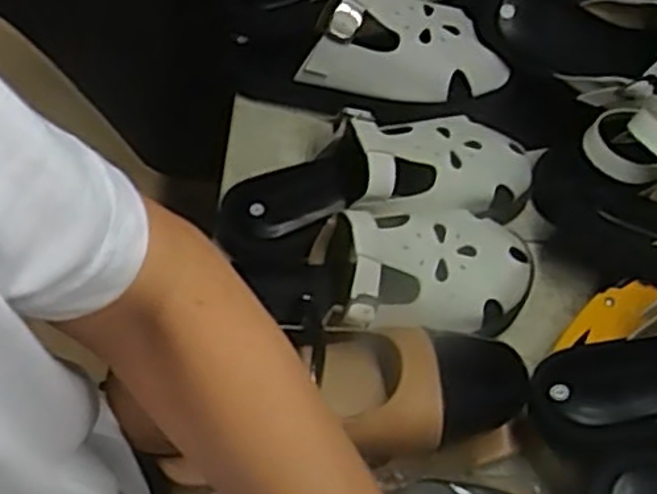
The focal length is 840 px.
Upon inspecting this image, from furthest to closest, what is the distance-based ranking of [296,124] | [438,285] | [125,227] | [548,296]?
[296,124] → [548,296] → [438,285] → [125,227]

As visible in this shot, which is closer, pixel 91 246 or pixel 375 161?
pixel 91 246

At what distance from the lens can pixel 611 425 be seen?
537 millimetres

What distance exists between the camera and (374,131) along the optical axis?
653 mm

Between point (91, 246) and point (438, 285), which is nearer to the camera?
point (91, 246)

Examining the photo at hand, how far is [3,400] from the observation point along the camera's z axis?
0.267m

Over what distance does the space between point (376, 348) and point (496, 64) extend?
30.0cm

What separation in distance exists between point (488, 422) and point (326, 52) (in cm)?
33.5

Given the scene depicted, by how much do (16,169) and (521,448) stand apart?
47.1 centimetres

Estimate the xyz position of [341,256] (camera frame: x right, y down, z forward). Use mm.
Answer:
(10, 7, 637)

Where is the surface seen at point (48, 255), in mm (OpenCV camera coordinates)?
(-86, 3, 253)

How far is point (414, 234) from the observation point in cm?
61.8

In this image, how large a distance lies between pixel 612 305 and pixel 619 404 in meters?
0.108

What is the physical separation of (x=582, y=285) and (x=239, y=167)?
307 millimetres

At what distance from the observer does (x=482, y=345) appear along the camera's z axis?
575 millimetres

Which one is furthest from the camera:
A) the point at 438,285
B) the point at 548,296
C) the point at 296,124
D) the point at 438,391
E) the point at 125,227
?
the point at 296,124

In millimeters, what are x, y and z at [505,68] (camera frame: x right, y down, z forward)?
(155, -156, 732)

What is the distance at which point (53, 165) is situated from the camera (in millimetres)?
251

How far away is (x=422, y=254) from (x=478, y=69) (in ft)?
0.635

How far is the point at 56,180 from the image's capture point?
0.825 feet

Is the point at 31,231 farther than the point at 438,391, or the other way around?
the point at 438,391

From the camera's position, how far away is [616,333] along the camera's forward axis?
60.0 centimetres

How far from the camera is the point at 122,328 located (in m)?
0.316
